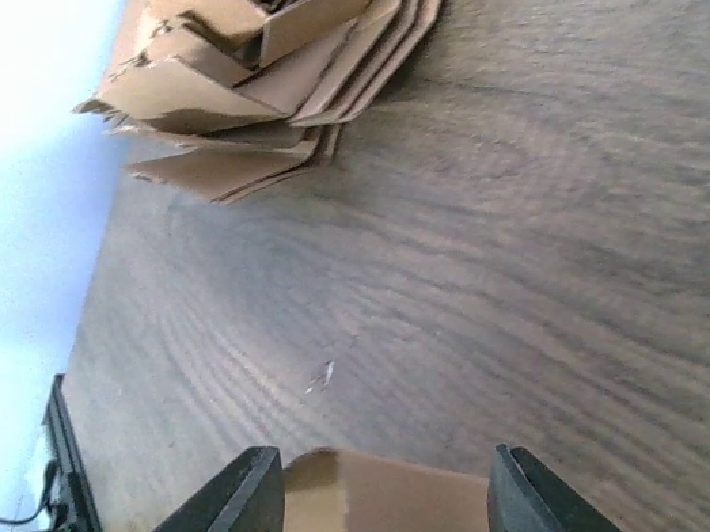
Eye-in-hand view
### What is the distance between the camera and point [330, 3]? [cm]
approximately 24 cm

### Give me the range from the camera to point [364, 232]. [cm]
approximately 25 cm

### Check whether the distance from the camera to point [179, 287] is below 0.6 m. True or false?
true

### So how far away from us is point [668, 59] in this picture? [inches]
approximately 6 in

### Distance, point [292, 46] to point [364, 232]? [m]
approximately 0.10 m

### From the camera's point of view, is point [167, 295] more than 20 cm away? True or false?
true

